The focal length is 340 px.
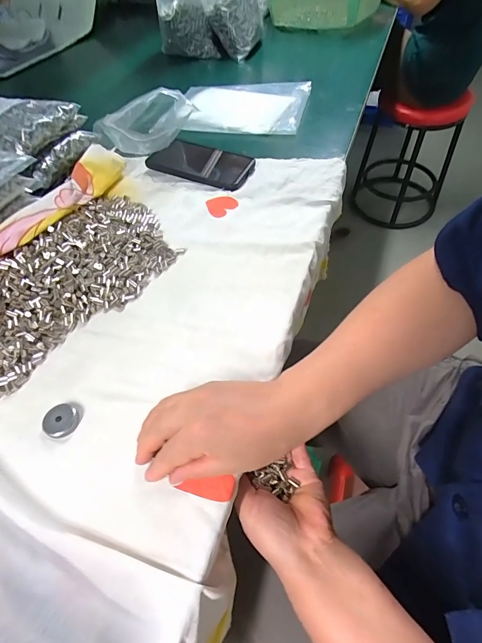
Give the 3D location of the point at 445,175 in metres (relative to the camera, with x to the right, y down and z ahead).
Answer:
(0.854, -0.613, 1.437)

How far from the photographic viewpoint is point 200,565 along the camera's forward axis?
242 millimetres

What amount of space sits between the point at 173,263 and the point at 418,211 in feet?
4.898

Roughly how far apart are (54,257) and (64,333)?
10.5cm

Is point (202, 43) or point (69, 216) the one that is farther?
point (202, 43)

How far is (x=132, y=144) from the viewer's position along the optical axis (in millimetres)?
504

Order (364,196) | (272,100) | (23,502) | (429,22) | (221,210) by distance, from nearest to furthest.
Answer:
(23,502) → (221,210) → (272,100) → (429,22) → (364,196)

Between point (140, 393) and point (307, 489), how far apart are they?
173 millimetres

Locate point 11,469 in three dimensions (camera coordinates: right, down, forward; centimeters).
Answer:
(-19.2, 12.3, 28.6)

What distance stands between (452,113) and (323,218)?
44.46 inches

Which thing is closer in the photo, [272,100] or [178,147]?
[178,147]

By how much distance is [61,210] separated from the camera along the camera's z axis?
44.6 cm

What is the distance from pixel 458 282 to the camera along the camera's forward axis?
259mm

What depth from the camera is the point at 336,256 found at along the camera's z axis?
1.460 m

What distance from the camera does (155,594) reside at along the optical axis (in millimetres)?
232

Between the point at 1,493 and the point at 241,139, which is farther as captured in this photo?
the point at 241,139

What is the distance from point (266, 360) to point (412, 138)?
160.5 cm

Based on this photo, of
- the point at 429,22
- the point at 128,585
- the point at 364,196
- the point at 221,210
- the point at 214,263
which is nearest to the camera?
the point at 128,585

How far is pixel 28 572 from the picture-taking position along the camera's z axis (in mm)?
242

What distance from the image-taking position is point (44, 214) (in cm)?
44.8

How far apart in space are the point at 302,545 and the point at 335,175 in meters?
0.468

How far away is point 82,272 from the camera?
0.404 meters

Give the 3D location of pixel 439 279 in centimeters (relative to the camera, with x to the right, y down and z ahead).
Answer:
(15.6, -3.3, 27.0)
